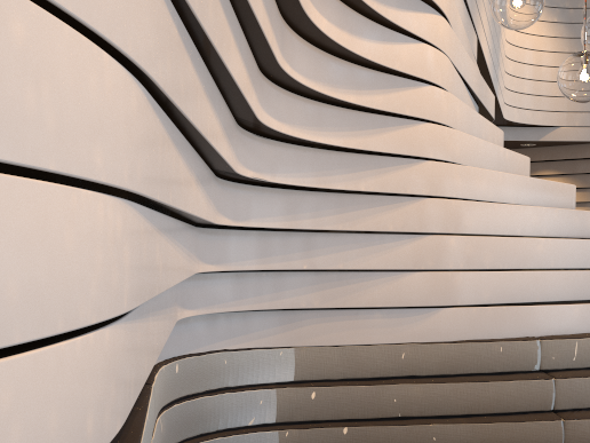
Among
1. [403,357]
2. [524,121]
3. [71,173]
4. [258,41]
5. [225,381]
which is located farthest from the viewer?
[524,121]

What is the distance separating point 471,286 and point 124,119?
3.99m

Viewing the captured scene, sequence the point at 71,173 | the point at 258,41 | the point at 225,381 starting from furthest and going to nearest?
1. the point at 225,381
2. the point at 258,41
3. the point at 71,173

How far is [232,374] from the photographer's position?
4405 millimetres

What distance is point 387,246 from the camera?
485 cm

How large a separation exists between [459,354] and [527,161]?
6.81 feet

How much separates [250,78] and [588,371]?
10.1 feet

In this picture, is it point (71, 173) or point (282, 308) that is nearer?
point (71, 173)

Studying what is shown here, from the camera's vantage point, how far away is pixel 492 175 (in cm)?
556

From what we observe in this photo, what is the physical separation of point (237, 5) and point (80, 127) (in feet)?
5.01

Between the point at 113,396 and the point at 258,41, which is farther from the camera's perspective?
the point at 258,41

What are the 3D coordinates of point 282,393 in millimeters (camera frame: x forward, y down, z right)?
(4562, 780, -55)

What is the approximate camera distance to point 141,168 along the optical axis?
1.54 m

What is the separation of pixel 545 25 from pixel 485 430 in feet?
28.8

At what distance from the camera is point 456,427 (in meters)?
4.79

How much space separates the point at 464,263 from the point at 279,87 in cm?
175

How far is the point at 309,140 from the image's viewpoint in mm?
4185

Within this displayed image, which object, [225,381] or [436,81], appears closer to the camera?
[225,381]

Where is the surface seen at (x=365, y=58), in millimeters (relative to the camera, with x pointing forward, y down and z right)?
(4362, -687, 294)

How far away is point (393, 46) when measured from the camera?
4.58 metres

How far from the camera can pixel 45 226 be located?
1065mm

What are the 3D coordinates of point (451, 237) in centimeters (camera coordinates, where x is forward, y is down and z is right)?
(510, 8, 77)

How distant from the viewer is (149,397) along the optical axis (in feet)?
9.82
